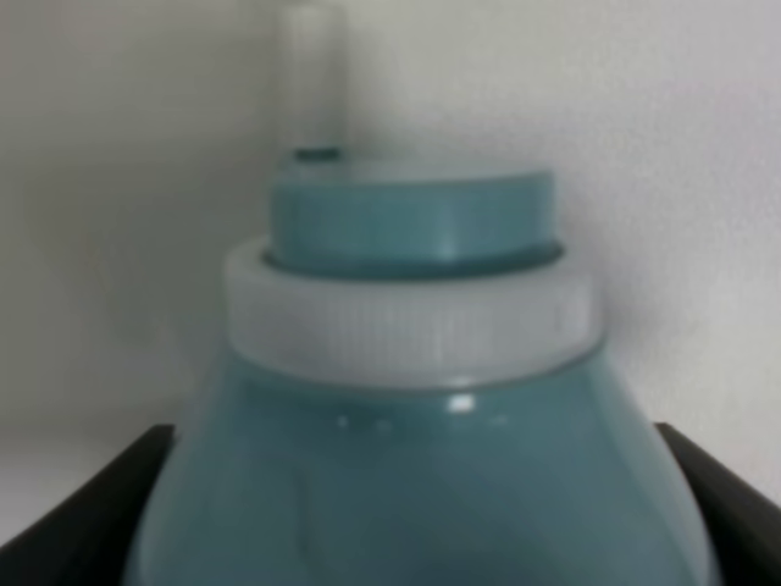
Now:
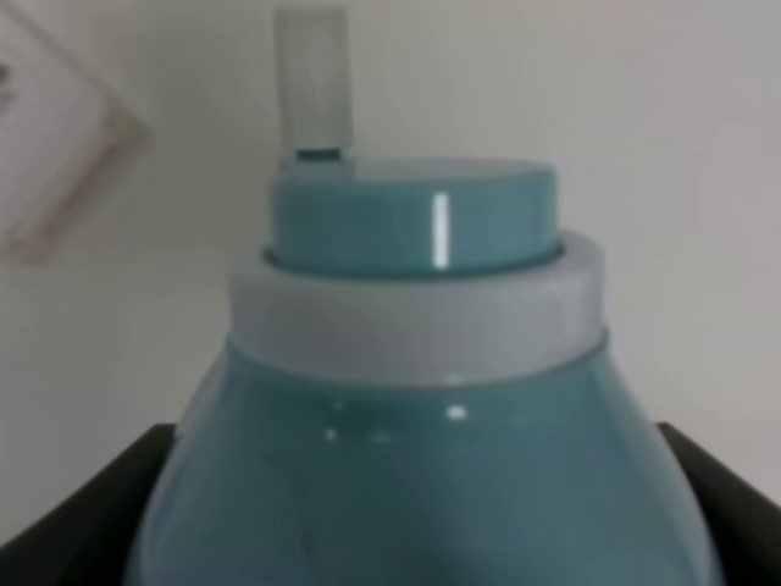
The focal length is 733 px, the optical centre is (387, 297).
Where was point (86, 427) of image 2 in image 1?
out of view
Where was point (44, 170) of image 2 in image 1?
out of view
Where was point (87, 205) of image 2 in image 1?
out of view
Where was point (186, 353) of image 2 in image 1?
out of view
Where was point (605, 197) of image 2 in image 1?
out of view
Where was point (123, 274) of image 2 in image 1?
out of view
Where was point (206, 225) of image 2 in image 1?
out of view
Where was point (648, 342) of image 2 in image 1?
out of view
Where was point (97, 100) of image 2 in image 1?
out of view
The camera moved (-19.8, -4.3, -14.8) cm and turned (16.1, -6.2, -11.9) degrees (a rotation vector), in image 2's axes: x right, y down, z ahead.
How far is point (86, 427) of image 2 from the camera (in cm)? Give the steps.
Same point in image 1: out of view, so can't triangulate
Depth by eye ≈ 31.2 cm
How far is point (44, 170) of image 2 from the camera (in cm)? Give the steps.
Same point in image 1: out of view, so can't triangulate
Depth by eye ≈ 28.3 cm
